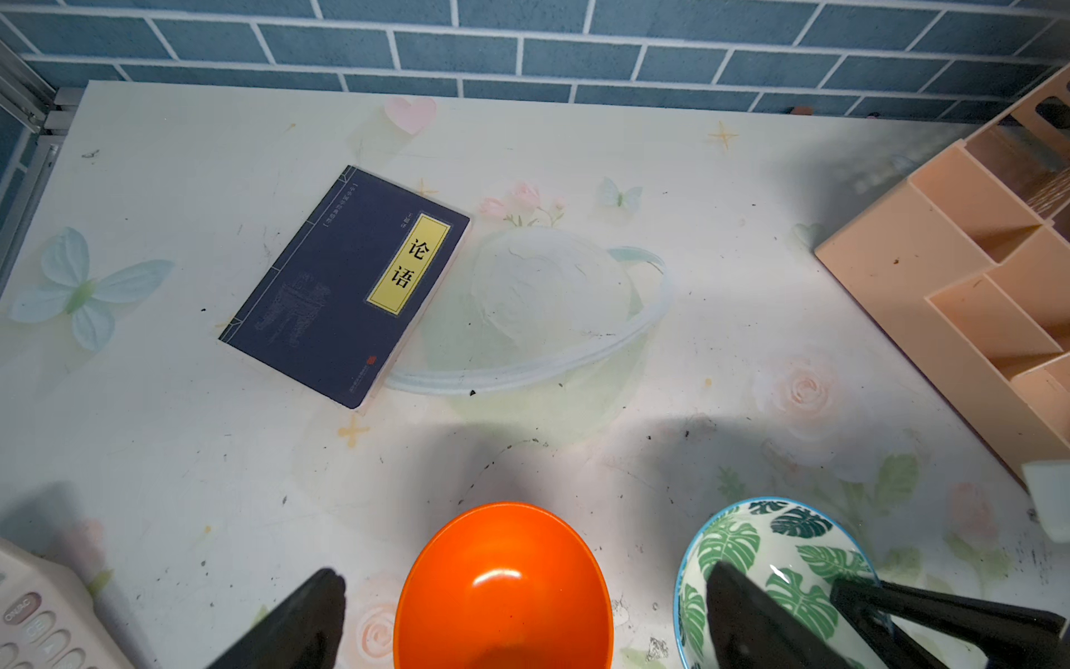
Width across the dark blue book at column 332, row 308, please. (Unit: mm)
130 mm
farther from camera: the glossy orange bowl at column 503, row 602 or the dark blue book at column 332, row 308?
the dark blue book
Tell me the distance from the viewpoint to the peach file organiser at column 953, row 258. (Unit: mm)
275 mm
